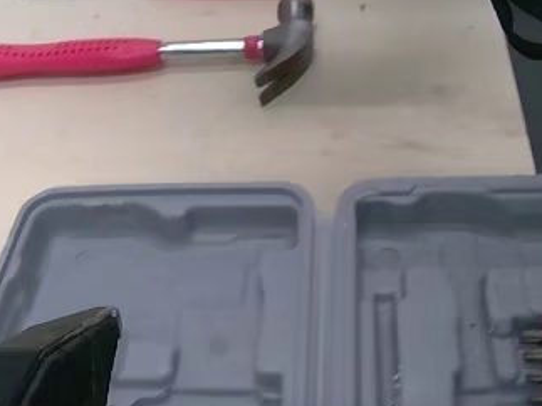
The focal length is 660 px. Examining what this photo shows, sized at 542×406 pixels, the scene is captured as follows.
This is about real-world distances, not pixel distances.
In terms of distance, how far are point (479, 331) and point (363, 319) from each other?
0.039 m

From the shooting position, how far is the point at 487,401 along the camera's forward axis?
0.201 metres

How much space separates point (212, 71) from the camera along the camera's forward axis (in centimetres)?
35.3

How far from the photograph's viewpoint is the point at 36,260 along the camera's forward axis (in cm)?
26.2

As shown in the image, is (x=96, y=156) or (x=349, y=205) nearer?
(x=349, y=205)

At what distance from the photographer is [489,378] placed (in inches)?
8.11

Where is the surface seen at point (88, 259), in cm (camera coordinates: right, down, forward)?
(-7.2, 2.3, 26.1)

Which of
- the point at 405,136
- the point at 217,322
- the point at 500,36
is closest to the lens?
the point at 217,322

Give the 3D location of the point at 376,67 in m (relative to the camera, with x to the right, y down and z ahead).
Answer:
(0.054, -0.067, 0.338)

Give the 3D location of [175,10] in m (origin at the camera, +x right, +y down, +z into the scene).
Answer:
(-0.055, -0.112, 0.400)

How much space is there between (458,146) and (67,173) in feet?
0.587

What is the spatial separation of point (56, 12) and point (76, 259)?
0.703ft

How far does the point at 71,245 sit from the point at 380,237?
123mm

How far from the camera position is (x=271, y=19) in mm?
382

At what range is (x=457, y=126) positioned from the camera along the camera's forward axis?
0.988ft

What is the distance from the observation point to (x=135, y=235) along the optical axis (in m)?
0.267

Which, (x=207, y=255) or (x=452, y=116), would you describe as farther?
(x=452, y=116)

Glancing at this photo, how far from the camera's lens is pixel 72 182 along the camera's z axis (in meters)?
0.308

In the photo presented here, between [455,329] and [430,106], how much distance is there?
0.134 m

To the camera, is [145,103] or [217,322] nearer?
[217,322]

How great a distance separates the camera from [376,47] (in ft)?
1.146

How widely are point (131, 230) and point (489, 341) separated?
0.144 m

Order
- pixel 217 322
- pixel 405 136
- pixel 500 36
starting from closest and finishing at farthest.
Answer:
pixel 217 322, pixel 405 136, pixel 500 36
